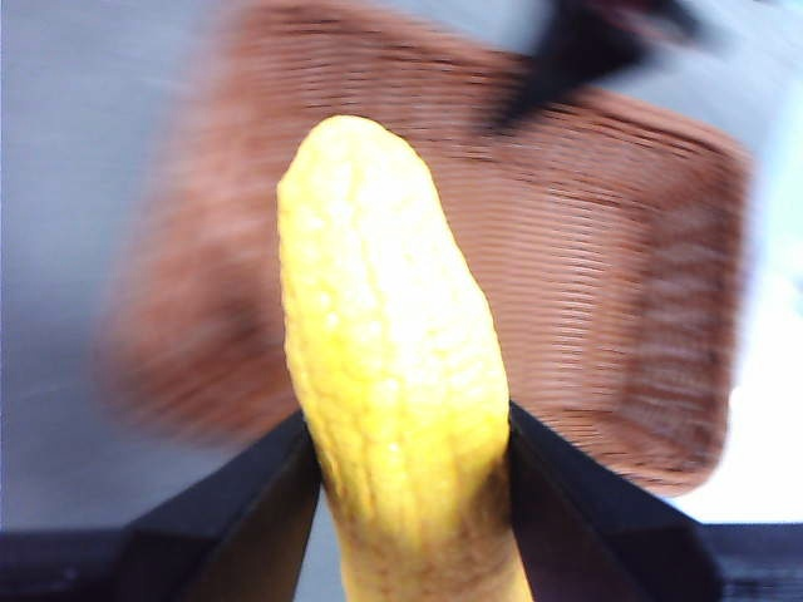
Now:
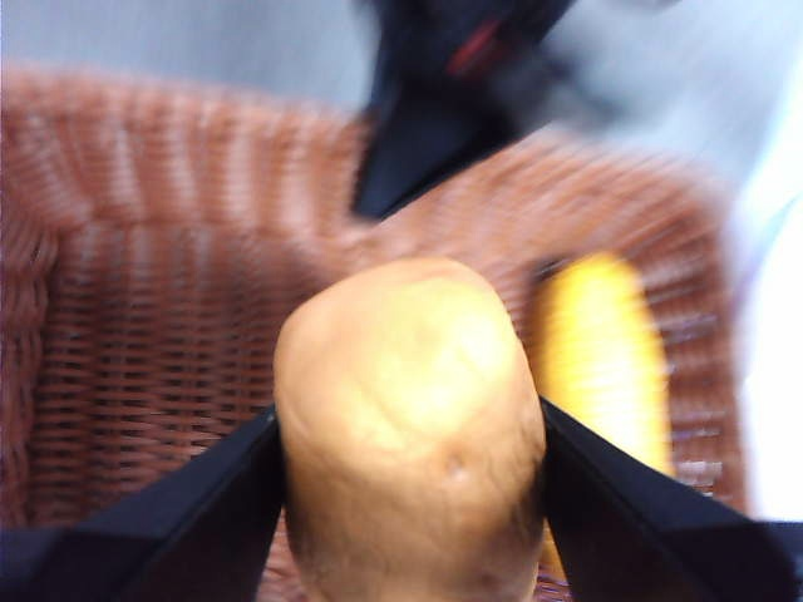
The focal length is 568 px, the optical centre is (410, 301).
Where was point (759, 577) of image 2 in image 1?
on the gripper
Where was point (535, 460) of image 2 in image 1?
moved
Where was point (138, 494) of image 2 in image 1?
on the gripper
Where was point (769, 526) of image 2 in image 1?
on the gripper
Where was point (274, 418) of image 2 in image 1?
on the gripper
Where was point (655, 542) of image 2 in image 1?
on the gripper
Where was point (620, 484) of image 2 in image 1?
on the gripper
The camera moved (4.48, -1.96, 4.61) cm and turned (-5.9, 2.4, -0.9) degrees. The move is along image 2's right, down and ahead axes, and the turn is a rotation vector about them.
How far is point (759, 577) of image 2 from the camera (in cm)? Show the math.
Match in image 1: it moves with the camera, so can't triangulate
Estimated depth ≈ 6.3 cm
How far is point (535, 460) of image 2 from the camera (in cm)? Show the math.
Match in image 1: it moved, so can't triangulate
Estimated depth ≈ 10.9 cm
